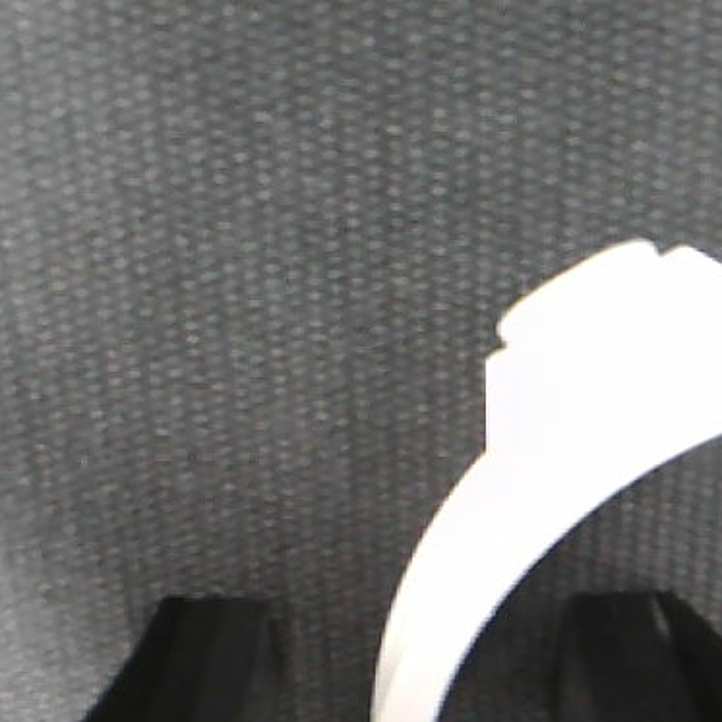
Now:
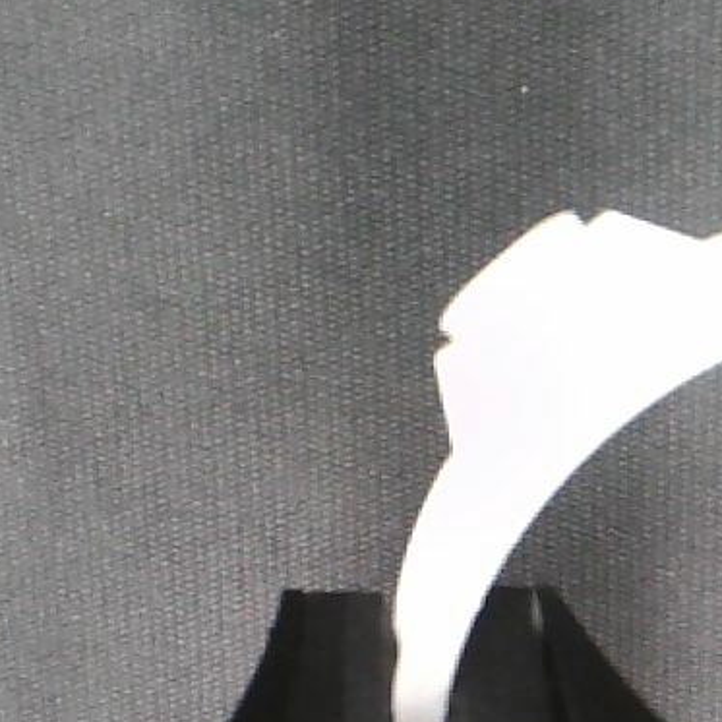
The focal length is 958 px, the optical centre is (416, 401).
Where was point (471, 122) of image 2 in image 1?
[480, 57]
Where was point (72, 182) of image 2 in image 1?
out of view
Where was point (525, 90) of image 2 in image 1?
out of view
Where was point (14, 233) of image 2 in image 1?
out of view
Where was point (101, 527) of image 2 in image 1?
out of view
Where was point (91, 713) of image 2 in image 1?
out of view
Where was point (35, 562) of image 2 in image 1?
out of view
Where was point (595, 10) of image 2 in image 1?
out of view
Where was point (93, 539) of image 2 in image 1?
out of view
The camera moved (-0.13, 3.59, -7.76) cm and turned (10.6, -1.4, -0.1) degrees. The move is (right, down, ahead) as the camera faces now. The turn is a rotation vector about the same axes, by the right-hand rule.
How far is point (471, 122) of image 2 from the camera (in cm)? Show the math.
Same point in image 1: (480, 57)
Lens distortion: small
Without the rotation = (480, 57) rotated by (-10.6, 1.4, 0.1) degrees = (500, 246)
Disparity in y = 246 − 122 = 124 px
Pixels from centre = 246 − 401 = -155 px
Depth = (focal length × move down − pixels from centre × move ahead) ÷ disparity = (958 × 3.59 − (-155) × (-7.76)) ÷ 124 = (3439.22 − 1202.8) ÷ 124 = 2236.42 ÷ 124 = 18.0 cm
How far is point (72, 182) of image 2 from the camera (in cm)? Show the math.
Same point in image 1: out of view, so can't triangulate
Depth by eye ≈ 18.4 cm
